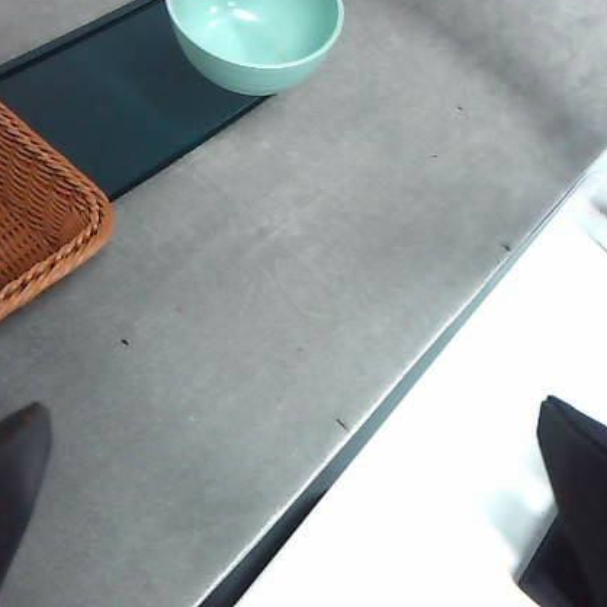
Operator: The wicker basket seen at column 39, row 218 sideways from the fingers: how far?
Robot: 182 millimeters left or so.
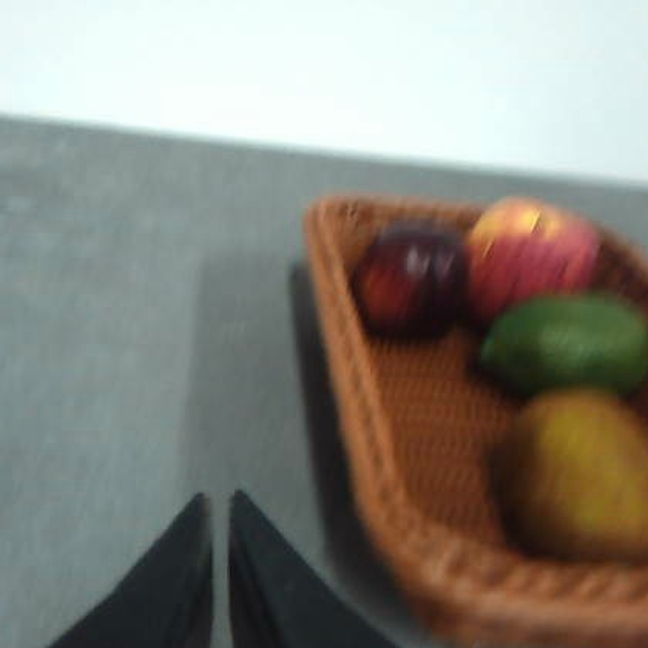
Operator: The wicker basket seen at column 420, row 421 sideways from the fingers: how far?
Robot: 94 millimeters right or so.
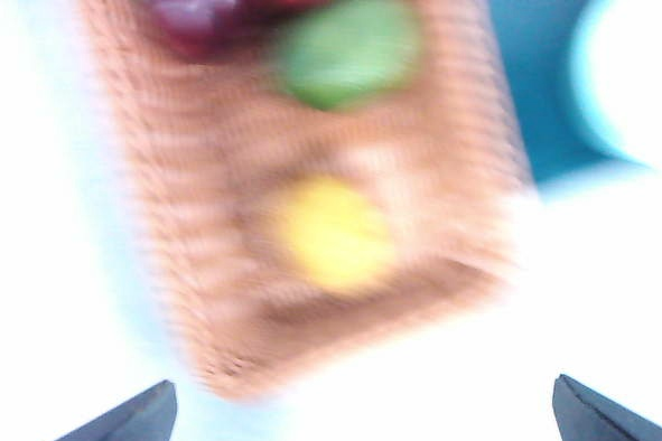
Operator: The green fruit seen at column 350, row 50 sideways from the fingers: how far?
Robot: 11 millimeters left or so.
